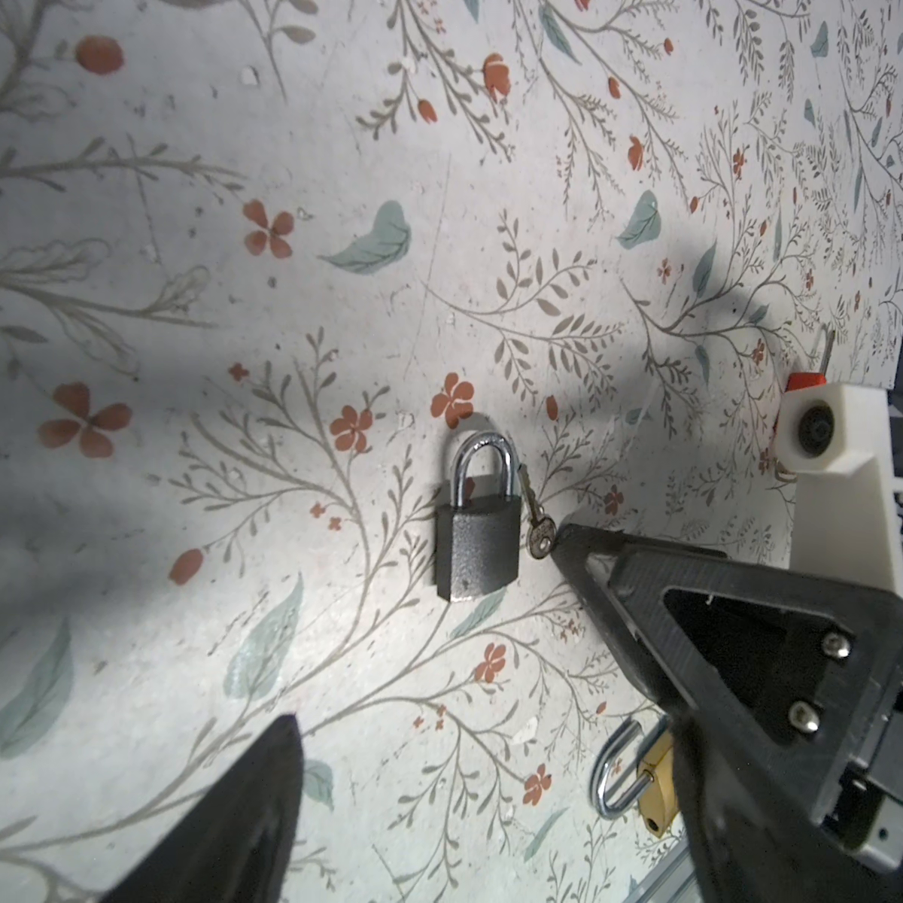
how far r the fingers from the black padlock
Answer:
Around 3 inches.
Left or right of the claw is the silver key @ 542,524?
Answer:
Right.
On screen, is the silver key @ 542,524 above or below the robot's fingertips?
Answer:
The silver key @ 542,524 appears above the robot's fingertips in the photo.
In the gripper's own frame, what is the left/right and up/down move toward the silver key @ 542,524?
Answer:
Right by 1 inch / down by 1 inch.
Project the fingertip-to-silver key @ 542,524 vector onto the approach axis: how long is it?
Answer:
Around 4 inches.
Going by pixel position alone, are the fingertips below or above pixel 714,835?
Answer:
In the 2D image, the fingertips are above pixel 714,835.
